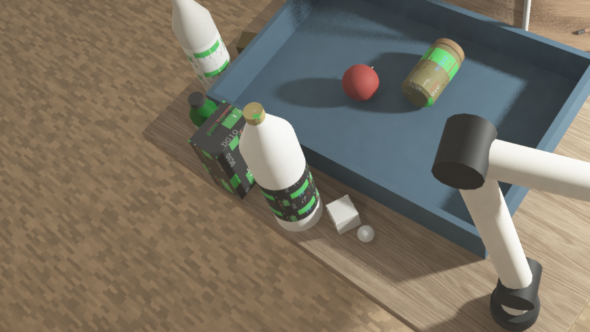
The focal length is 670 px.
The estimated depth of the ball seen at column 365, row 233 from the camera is 3.7ft.
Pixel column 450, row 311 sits 3.5ft from the camera.
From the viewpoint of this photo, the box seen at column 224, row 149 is 3.7ft away.
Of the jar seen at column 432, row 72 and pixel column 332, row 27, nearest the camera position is the jar seen at column 432, row 72.
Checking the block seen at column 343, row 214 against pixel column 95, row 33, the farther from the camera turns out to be pixel column 95, row 33.
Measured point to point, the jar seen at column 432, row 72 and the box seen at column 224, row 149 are 1.3ft apart.
